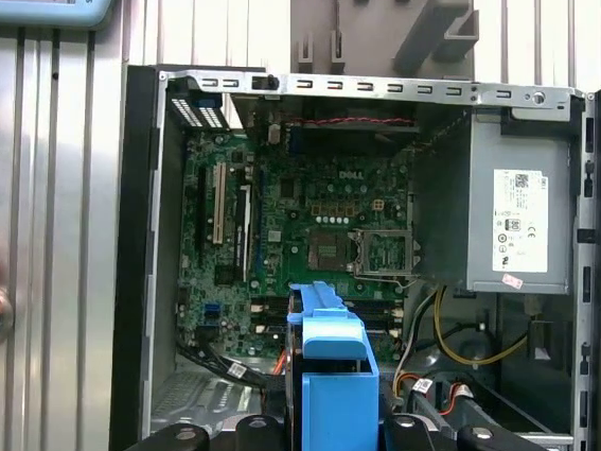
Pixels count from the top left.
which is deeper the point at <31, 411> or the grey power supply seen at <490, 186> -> The point at <31, 411> is the more distant one.
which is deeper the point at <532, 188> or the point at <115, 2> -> The point at <115, 2> is the more distant one.
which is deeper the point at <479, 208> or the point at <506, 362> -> The point at <506, 362> is the more distant one.
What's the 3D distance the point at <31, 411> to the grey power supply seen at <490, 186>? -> 52.4 cm or so.
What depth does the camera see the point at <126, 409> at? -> Somewhere near 29.1 cm.
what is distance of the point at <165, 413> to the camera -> Close to 33.0 cm.
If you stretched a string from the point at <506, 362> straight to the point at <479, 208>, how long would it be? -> Roughly 21.0 cm in a straight line.
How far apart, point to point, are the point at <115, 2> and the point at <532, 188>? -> They're about 47.9 cm apart.
